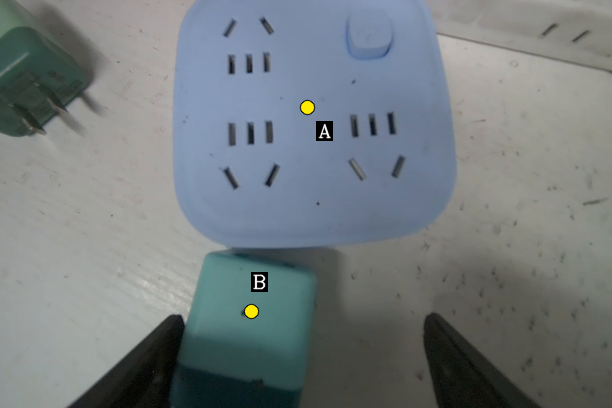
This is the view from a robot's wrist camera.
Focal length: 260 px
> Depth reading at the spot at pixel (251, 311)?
8.0cm
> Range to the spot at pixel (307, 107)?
9.2cm
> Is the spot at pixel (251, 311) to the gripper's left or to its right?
left
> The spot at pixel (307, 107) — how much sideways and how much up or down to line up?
right by 0.2cm / up by 6.6cm
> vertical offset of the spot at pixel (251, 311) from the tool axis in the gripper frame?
up by 1.7cm
